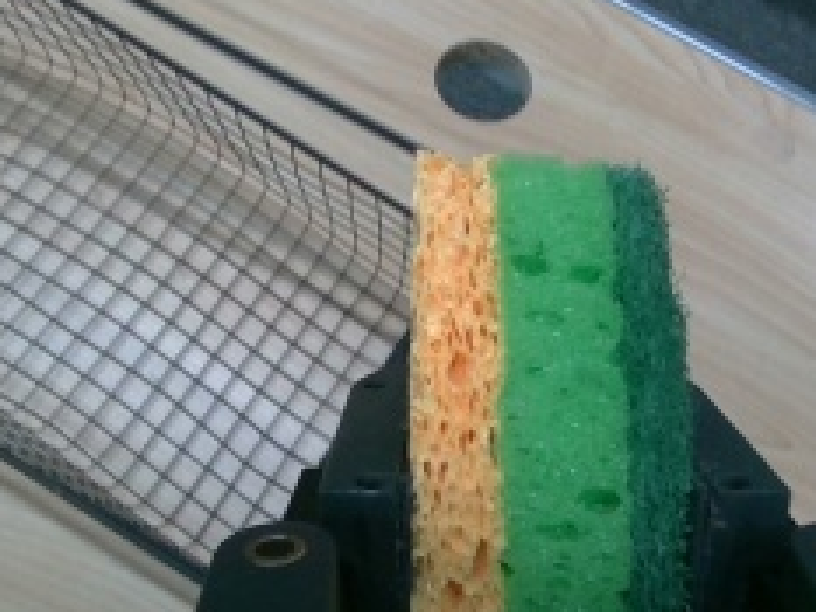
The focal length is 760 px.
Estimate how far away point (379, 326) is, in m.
0.34
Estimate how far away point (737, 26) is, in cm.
120.3
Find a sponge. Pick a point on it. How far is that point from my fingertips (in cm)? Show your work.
Where the fingertips would meet: at (514, 421), depth ≈ 11.2 cm
Sponge: at (551, 438), depth ≈ 7.4 cm
Ahead = object depth - fingertip depth = 7.4 - 11.2 = -3.8 cm
Right of the fingertips ≈ 0.1 cm
Down from the fingertips ≈ -0.1 cm
Straight-line distance = sqrt(ahead^2 + right^2 + down^2) = sqrt((-3.8)^2 + 0.1^2 + (-0.1)^2) = 3.8 cm
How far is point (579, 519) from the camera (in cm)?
7.2
